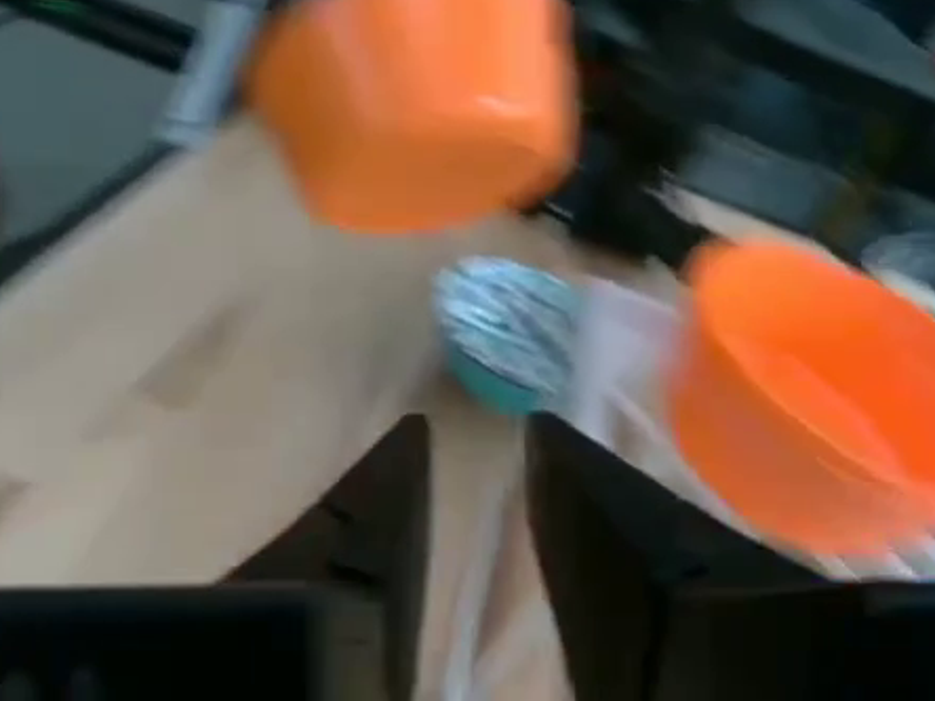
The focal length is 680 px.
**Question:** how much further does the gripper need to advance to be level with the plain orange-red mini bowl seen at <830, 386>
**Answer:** ~0.153 m

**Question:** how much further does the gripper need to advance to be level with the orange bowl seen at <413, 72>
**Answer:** ~0.118 m

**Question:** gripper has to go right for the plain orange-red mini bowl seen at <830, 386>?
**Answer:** yes

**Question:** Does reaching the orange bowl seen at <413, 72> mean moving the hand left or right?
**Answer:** left

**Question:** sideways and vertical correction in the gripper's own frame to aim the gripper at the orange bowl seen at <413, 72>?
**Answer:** 0.012 m left, 0.055 m up

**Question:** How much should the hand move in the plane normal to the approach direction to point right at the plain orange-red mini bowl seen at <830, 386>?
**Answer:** 0.156 m right, 0.064 m down

